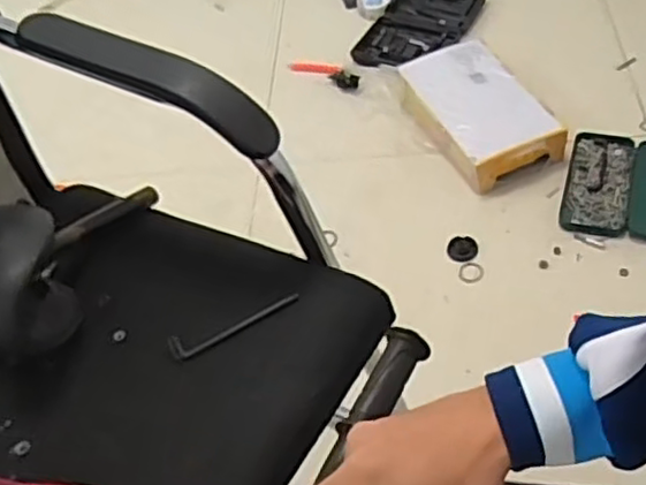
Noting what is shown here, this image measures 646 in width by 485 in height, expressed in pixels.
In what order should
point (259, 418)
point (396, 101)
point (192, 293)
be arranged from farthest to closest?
1. point (396, 101)
2. point (192, 293)
3. point (259, 418)

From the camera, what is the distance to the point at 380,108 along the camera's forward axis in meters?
1.639

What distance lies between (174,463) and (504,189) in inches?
35.59

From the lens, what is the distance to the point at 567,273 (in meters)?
1.270

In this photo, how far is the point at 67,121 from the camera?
5.779 feet

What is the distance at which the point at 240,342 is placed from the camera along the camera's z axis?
737 mm

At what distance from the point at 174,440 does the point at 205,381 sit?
5.7cm

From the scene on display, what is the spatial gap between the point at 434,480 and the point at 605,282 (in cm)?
95.9

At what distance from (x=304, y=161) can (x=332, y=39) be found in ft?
1.346

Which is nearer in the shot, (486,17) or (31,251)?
(31,251)

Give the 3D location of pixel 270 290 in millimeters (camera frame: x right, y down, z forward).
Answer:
(-49, 47, 766)

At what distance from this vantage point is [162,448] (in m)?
0.699

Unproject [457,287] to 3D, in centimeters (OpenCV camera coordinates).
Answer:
(23.3, 7.8, 129.5)

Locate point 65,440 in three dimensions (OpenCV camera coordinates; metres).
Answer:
(-0.221, 0.174, 0.721)

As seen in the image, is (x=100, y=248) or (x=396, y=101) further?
(x=396, y=101)

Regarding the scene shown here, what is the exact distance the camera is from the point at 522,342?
1224 millimetres

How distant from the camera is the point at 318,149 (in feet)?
5.149

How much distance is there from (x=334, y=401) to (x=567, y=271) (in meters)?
0.712

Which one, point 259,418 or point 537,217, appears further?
point 537,217

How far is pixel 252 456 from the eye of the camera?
0.673 metres

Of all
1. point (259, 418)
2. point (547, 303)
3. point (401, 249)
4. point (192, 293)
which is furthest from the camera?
point (401, 249)

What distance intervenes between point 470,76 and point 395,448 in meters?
1.234

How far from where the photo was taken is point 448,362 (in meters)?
1.216
